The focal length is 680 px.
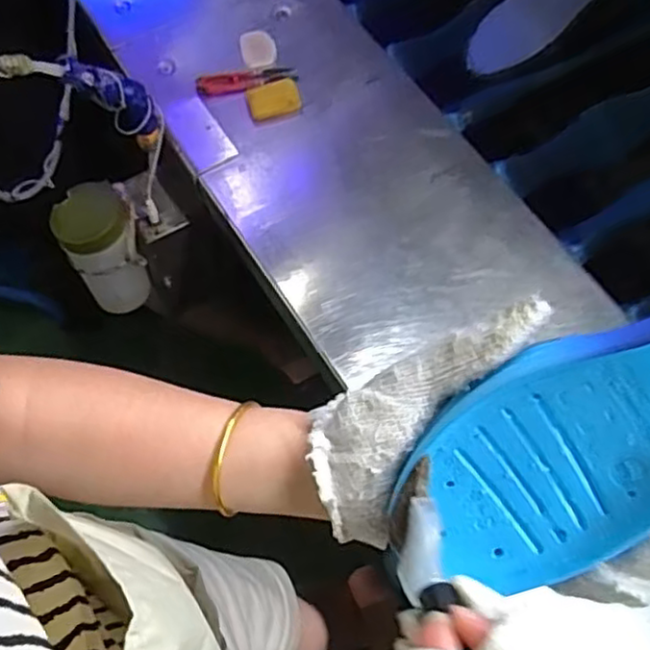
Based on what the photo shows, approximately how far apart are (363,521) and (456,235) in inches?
14.88

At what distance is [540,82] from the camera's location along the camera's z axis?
2.644 feet

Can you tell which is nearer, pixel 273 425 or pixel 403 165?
pixel 273 425

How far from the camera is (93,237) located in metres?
0.68

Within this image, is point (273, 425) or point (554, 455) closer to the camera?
point (554, 455)

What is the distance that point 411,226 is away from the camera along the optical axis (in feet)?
2.13

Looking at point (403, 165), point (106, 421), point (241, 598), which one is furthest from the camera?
point (403, 165)

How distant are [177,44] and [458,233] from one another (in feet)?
1.22

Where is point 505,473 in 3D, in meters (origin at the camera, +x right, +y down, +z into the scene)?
(0.077, 0.066, 0.303)

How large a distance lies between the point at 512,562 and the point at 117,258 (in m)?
0.54

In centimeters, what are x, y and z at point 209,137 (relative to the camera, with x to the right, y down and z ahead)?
(-11.8, -18.1, 69.4)

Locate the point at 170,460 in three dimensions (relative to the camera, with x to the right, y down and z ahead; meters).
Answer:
(-0.079, 0.069, 0.334)

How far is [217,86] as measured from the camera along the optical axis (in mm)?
719

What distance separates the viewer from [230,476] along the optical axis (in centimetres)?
34.0

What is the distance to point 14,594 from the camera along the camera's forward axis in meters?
0.21

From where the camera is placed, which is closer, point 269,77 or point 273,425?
point 273,425

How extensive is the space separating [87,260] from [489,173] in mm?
406

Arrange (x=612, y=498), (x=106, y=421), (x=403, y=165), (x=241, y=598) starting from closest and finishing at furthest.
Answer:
(x=612, y=498), (x=106, y=421), (x=241, y=598), (x=403, y=165)

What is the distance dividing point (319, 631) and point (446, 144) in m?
0.54

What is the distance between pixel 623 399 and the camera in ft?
0.91

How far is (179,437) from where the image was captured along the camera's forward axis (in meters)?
0.33

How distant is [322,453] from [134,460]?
9.8 cm

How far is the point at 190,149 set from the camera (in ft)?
2.25
